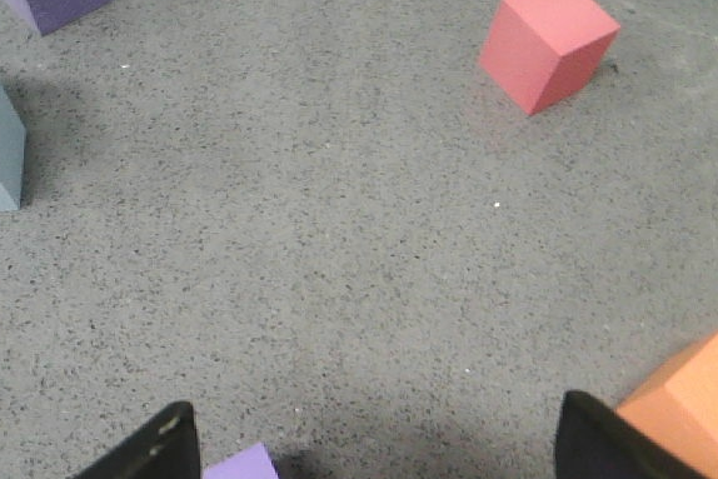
gripper to the red cube near (551, 35): go left or go right?
right
How far must the end effector travel sideways and vertically to aim directly at the pale blue block near (3, 131)?
216 mm to the left, 23 mm up
Could you estimate how far the orange cube near (709, 407) is from the fingertips of the gripper?
249 mm
Along the gripper frame's vertical axis, how far is the red cube near (551, 35) from where the gripper points?
75 mm up
